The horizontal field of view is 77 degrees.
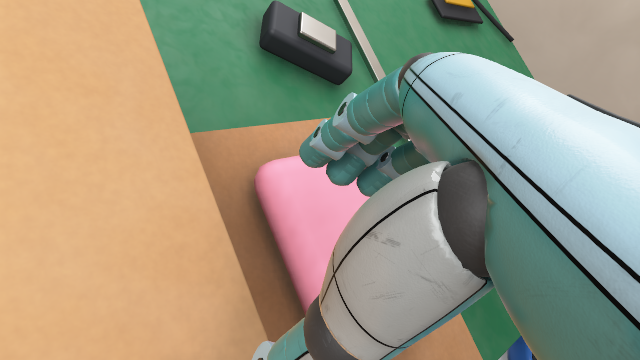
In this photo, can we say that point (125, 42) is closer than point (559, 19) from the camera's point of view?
Yes

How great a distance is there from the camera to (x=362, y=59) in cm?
78.7

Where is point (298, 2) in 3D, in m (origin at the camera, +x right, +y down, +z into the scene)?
(-0.040, -0.328, 0.748)

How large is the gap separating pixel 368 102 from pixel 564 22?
2.14 meters

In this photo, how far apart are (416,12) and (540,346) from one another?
41.73 inches

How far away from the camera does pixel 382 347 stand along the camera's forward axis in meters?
0.10

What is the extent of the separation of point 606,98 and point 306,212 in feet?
6.49

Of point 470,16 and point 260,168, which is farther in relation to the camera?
point 470,16

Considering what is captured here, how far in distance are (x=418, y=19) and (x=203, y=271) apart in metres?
0.95

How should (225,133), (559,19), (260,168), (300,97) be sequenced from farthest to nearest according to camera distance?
1. (559,19)
2. (300,97)
3. (225,133)
4. (260,168)

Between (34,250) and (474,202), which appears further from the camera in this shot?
(34,250)

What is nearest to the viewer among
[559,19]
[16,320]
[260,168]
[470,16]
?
[16,320]

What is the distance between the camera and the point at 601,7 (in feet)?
5.75

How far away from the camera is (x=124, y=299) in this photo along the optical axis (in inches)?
7.55

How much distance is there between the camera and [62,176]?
0.20m

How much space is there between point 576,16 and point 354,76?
1629 millimetres

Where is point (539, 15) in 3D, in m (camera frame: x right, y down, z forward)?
(1.050, -0.787, 1.934)

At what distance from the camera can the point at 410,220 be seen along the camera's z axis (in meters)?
0.09

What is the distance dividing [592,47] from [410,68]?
6.951ft

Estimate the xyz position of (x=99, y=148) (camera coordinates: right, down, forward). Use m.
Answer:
(-0.117, -0.017, 0.215)

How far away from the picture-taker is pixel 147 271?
20.3cm

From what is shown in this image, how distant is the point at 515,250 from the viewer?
0.232ft

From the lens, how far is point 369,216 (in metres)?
0.10
